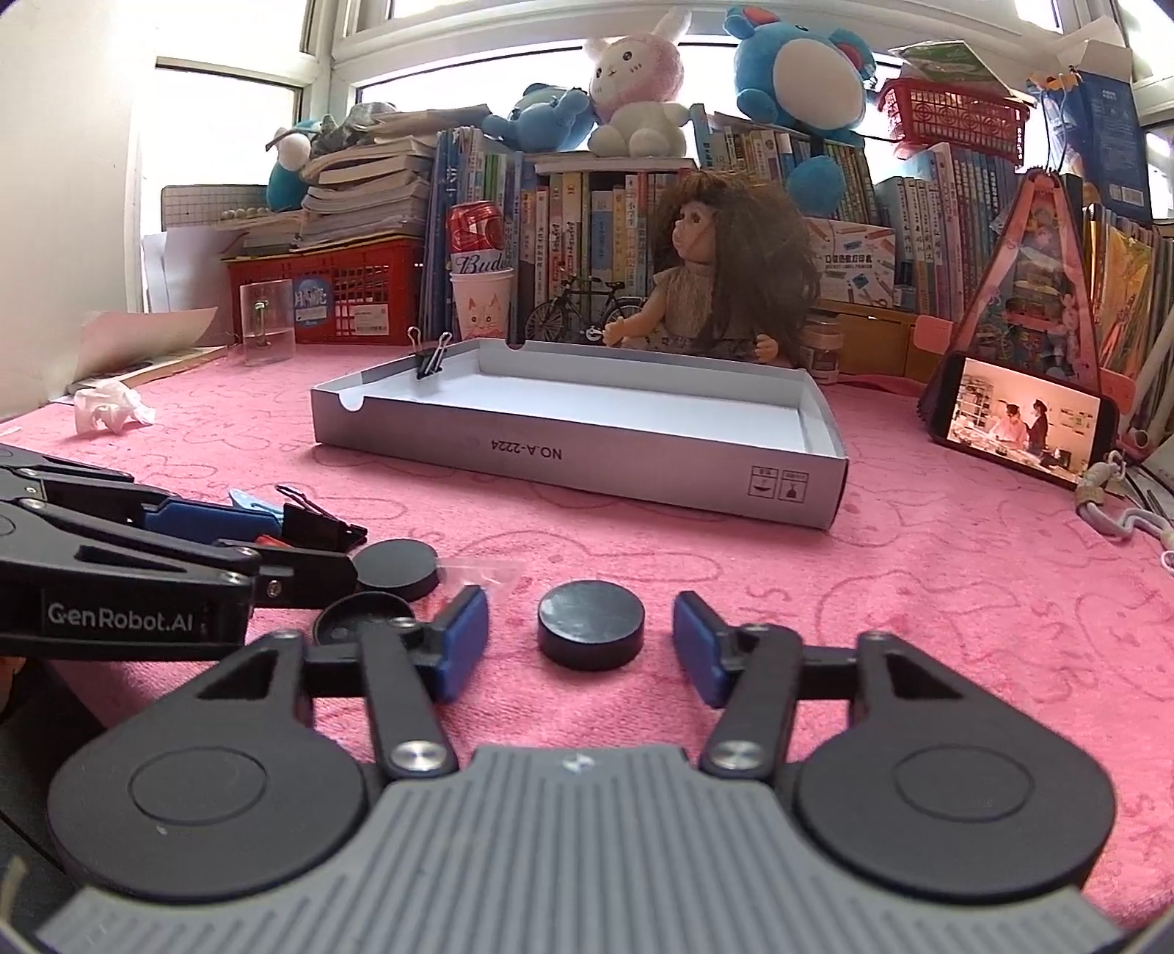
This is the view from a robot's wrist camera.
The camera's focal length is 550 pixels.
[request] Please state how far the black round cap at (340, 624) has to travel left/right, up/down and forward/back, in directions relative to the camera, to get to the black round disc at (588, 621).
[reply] right: 77 mm / up: 2 mm / forward: 7 mm
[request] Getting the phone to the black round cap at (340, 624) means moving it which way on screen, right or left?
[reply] left
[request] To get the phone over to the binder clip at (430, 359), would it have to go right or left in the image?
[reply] left
